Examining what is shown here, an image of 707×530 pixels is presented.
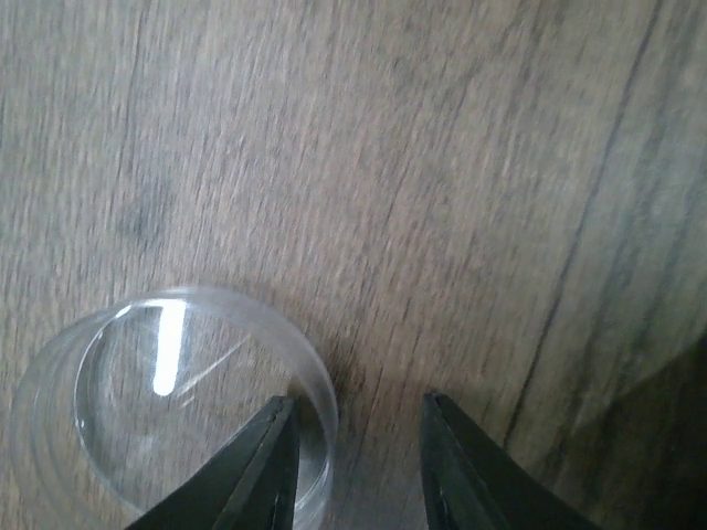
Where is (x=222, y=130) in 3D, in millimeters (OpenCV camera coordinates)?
(-27, -28, 90)

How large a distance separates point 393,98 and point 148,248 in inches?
2.45

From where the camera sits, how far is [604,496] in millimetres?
99

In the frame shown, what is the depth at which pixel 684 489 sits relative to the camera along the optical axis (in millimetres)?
98

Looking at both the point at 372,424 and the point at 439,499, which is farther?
the point at 372,424

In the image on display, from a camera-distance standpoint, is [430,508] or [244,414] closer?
[430,508]

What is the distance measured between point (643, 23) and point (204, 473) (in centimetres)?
11.1

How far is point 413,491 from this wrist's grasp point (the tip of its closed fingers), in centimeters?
2.4

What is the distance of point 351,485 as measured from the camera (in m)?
0.102

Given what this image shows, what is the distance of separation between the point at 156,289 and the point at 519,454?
0.091 metres

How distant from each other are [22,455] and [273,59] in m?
0.112

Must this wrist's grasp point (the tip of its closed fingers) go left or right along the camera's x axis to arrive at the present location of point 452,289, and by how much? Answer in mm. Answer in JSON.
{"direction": "right", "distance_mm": 20}

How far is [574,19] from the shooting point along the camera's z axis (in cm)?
8.3

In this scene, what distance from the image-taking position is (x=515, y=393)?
96mm

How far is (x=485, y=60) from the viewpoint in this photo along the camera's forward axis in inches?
3.36

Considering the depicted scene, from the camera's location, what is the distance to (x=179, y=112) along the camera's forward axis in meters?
0.090

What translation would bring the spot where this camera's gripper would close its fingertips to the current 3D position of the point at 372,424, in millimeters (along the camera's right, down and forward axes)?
(3, 2, 4)

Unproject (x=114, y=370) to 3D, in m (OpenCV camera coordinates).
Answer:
(-0.055, 0.025, 0.100)

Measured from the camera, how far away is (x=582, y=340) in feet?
0.307

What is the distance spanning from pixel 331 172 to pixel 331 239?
1.4 centimetres

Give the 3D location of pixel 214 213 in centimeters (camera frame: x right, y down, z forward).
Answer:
(-3.0, -1.1, 9.3)

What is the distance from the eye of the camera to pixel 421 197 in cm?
9.0

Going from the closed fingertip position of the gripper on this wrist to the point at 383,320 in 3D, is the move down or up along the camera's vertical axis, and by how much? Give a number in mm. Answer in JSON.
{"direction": "up", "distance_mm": 22}

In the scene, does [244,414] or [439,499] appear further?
[244,414]

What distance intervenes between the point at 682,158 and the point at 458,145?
4.5 cm
